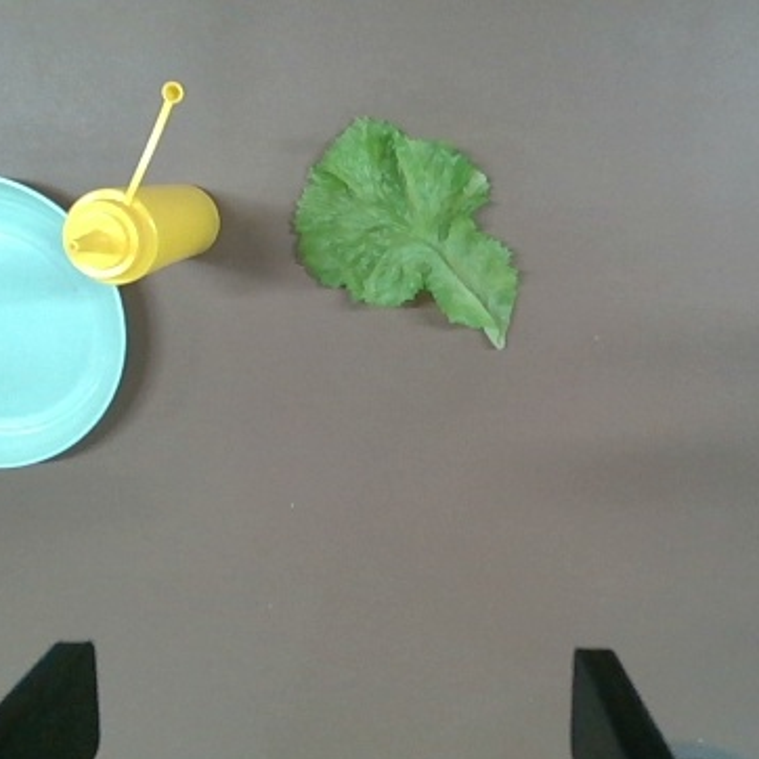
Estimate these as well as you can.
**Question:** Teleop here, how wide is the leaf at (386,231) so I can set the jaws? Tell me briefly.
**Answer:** Just about 5.6 inches.

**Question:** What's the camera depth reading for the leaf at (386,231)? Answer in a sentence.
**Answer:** The camera is 20.8 inches from the leaf at (386,231).

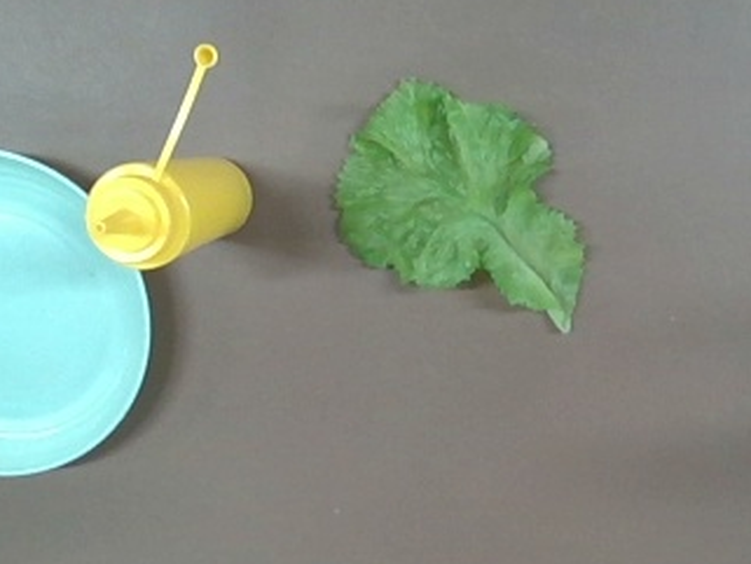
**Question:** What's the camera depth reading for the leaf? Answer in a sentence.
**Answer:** The camera is 20.9 inches from the leaf.

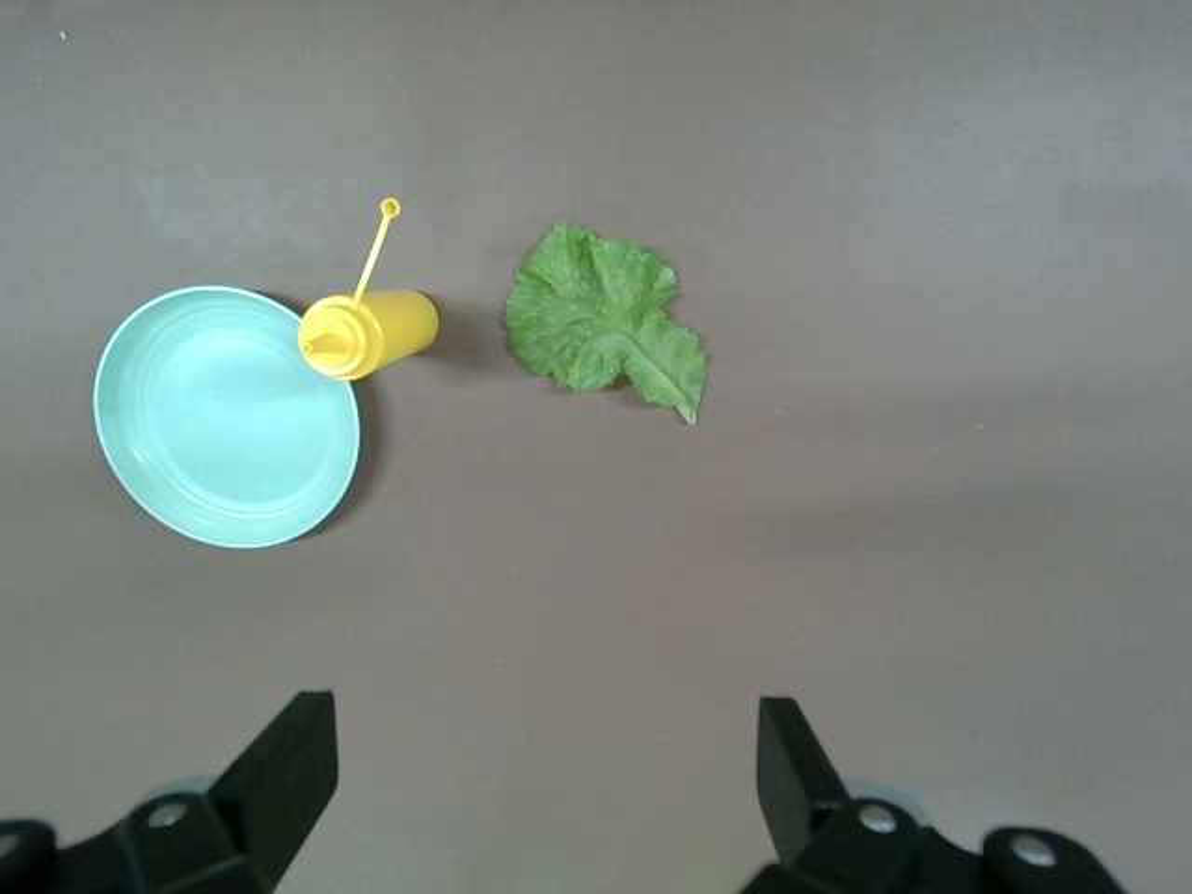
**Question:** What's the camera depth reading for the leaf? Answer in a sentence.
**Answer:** The camera is 20.8 inches from the leaf.

